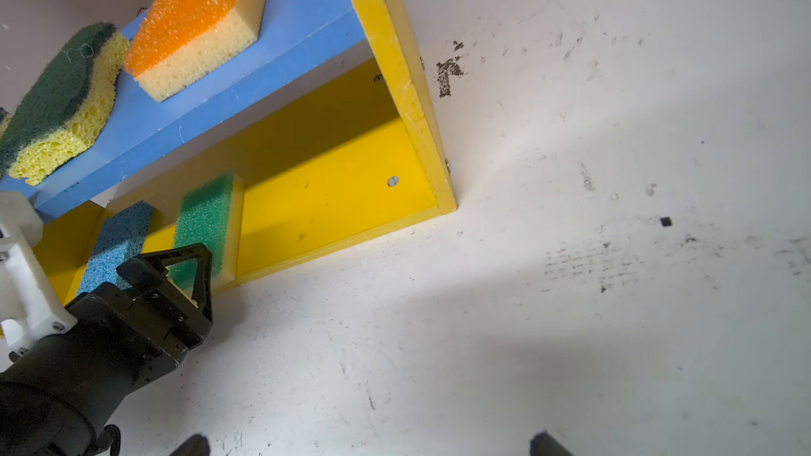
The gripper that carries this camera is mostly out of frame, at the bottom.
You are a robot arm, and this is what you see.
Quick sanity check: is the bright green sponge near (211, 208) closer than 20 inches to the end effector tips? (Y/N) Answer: Y
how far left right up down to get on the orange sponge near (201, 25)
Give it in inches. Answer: Along its own axes, the gripper should go toward the orange sponge near (201, 25) by 2.9 inches left and 4.3 inches up.
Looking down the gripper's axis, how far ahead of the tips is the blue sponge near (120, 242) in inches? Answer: The approach depth from the fingertips to the blue sponge near (120, 242) is about 11.6 inches.
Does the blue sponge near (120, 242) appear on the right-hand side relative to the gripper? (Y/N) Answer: N
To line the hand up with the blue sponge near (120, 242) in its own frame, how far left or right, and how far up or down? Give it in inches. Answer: To center the blue sponge near (120, 242) on the tool axis, the gripper moves 11.4 inches left and 2.7 inches down.
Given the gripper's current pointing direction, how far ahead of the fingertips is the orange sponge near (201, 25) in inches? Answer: The forward distance from the fingertips along the gripper's pointing direction to the orange sponge near (201, 25) is 4.6 inches.
